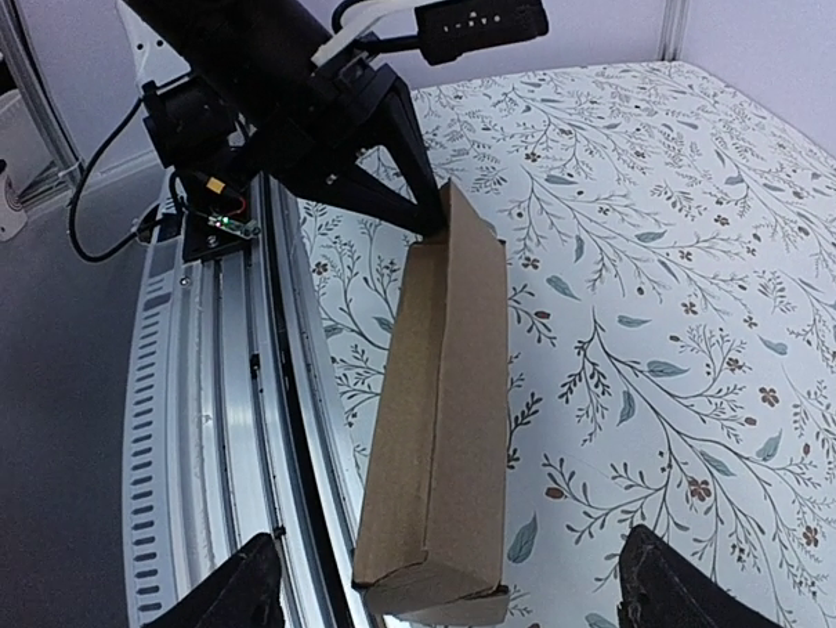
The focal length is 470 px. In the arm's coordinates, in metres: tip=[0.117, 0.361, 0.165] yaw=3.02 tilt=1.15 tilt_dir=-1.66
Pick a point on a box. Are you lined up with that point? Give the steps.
Box: pixel (429, 560)
Going straight down, the gripper lands at: (459, 588)
Gap right in the image ≈ -0.008 m
Gap up in the image ≈ 0.006 m
Image right, in the arm's axes = (cos(yaw), sin(yaw)) = (cos(3.02), sin(3.02)) = (-0.993, 0.121)
Image up, in the arm's axes = (-sin(yaw), cos(yaw)) = (-0.121, -0.993)
Move = gap right * image right + gap up * image up = -0.008 * (-0.993, 0.121) + 0.006 * (-0.121, -0.993) = (0.007, -0.007) m
Target = tip + move = (0.117, 0.361) + (0.007, -0.007) = (0.124, 0.354) m
Length of the move = sqrt(0.007^2 + (-0.007)^2) = 0.010 m
Lined up (within 0.02 m)? 0.010 < 0.02, so yes
